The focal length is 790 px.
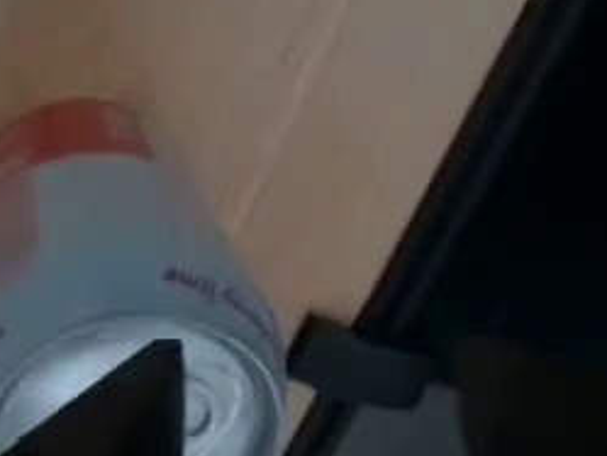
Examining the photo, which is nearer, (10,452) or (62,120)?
(10,452)

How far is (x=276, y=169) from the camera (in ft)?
0.856

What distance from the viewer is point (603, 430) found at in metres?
0.077

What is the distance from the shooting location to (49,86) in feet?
0.743

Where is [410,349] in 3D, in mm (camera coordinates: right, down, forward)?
(40, 46, 299)

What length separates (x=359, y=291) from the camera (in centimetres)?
29.1

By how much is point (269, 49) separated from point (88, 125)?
2.64 inches

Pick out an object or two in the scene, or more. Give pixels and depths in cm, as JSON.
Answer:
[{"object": "black frame rail", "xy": [440, 223], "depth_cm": 28.9}, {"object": "silver-white soda can", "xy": [93, 342], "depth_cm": 12.6}]

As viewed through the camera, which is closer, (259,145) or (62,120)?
(62,120)

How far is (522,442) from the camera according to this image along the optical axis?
0.281 ft

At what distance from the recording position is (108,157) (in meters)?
0.180

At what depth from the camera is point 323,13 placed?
245 mm

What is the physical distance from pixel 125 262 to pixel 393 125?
0.152 m

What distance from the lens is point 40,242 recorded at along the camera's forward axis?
0.143 meters

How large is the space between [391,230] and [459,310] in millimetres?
48

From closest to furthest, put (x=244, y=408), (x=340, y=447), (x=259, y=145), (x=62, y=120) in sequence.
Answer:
(x=244, y=408) → (x=62, y=120) → (x=259, y=145) → (x=340, y=447)

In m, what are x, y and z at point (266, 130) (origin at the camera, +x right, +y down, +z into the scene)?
(-0.012, -0.031, 0.254)
